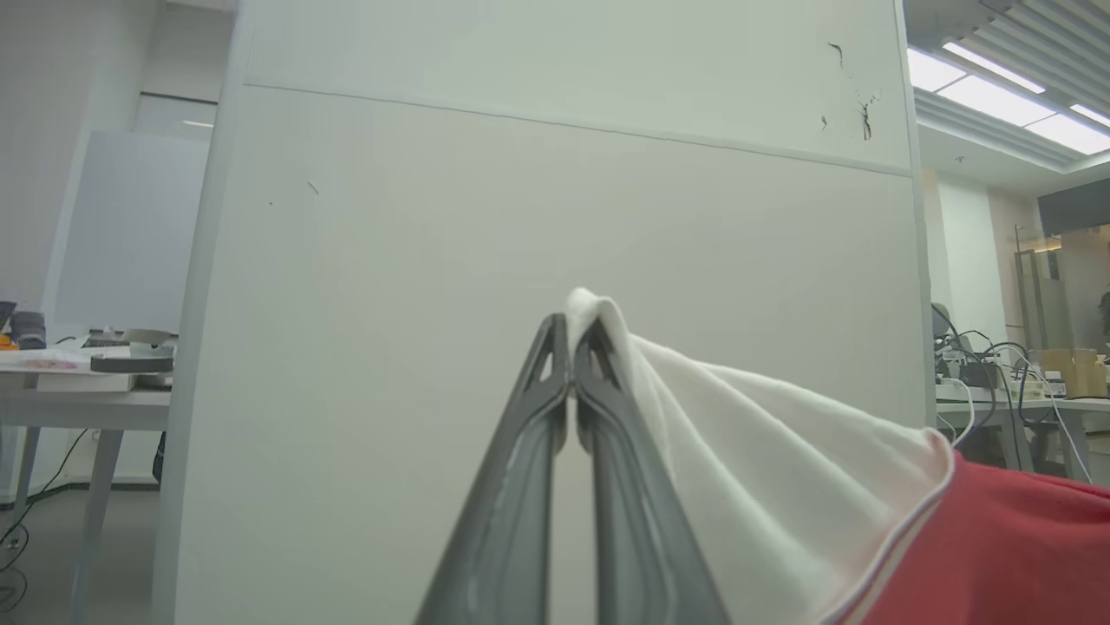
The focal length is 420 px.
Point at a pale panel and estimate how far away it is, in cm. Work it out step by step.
Pixel: (520, 218)
Endpoints: (185, 312), (925, 312)
Size in pixels = 925 - 185 = 740 px
True size ≈ 111.7 cm
Distance = focal length · true size / size in pixels = 420 · 111.7 / 740 = 63.4 cm
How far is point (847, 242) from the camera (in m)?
0.69
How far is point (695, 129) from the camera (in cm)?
65.9
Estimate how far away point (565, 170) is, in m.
0.61
